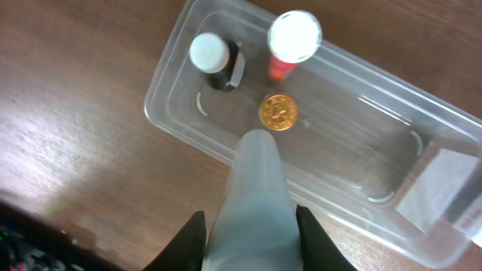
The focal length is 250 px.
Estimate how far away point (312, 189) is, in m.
0.322
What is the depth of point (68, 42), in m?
0.330
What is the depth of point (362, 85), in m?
0.299
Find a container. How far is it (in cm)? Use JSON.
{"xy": [375, 142], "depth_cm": 30.6}
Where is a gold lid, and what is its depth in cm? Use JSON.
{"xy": [279, 109], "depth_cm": 25.7}
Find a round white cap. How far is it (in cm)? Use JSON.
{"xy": [209, 50], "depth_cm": 19.9}
